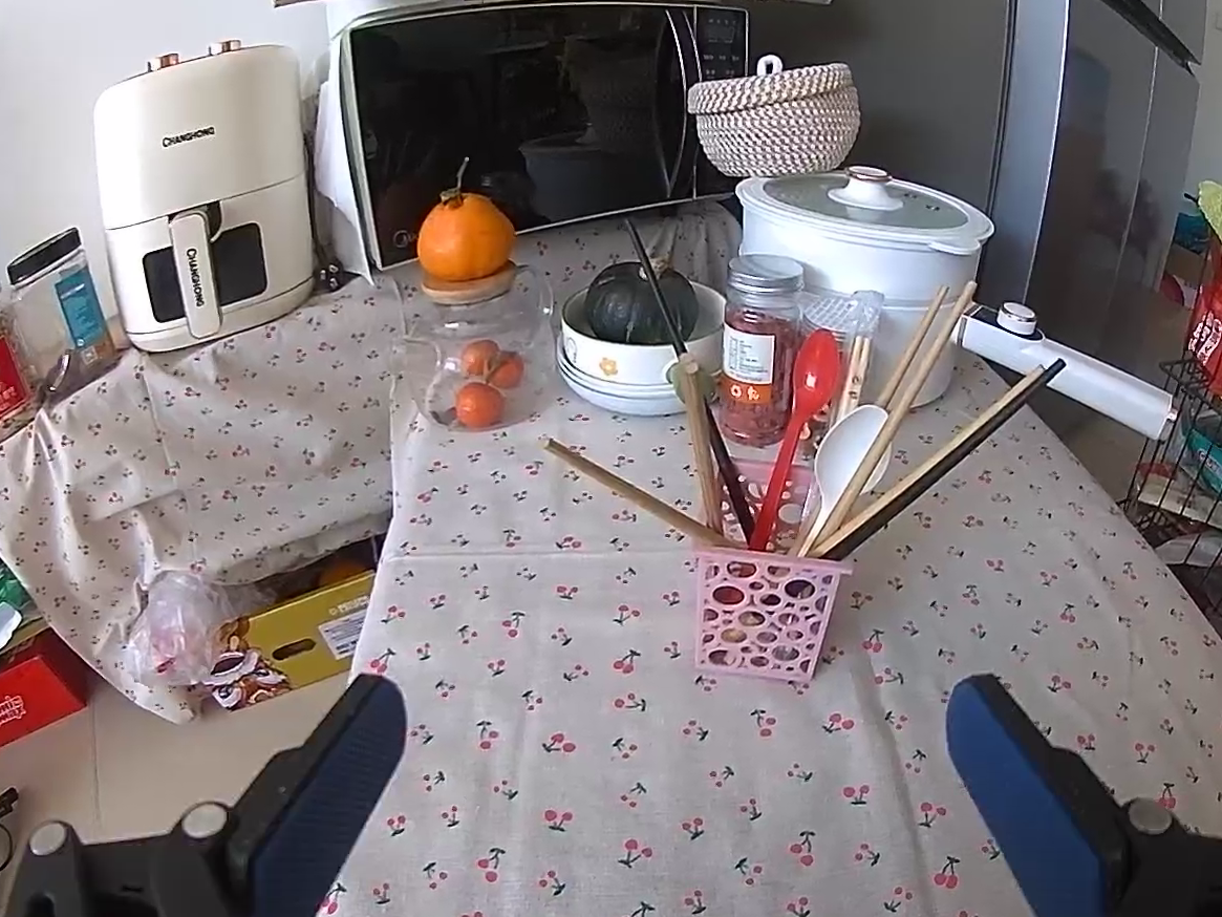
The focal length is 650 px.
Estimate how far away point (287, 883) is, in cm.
6.3
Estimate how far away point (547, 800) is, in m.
0.296
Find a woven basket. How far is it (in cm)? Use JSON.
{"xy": [780, 120], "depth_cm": 50.1}
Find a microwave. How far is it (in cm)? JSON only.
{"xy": [558, 91], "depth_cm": 54.2}
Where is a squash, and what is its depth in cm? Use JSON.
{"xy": [466, 238], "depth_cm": 45.6}
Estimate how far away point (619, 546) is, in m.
0.437
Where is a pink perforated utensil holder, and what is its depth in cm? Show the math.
Position in the image: (763, 608)
Opposite edges: (696, 563), (841, 581)
Span in pixels = √((841 - 696)² + (581 - 563)²) = 146 px
Real span ≈ 7.0 cm
Depth = focal length × real span / span in pixels = 650 × 7.0 / 146 = 31.2 cm
